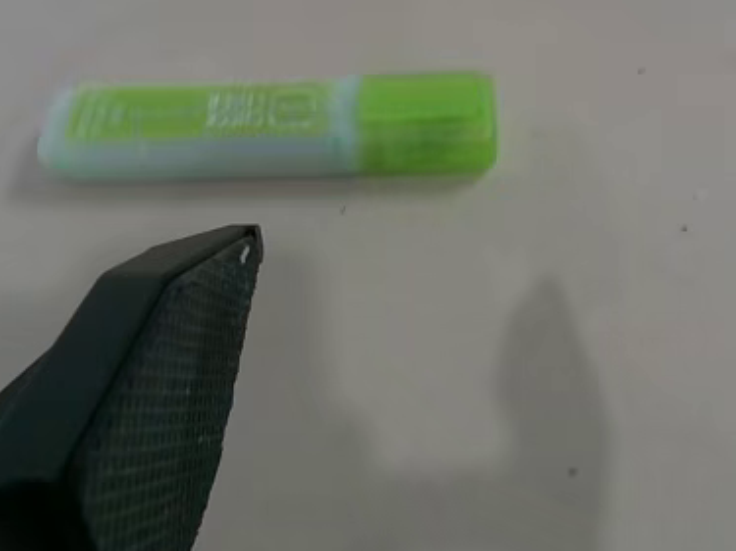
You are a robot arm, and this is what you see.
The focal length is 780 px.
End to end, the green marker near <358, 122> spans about 10.3cm.
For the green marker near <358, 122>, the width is 2.0cm.
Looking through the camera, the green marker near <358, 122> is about 17.2cm away.
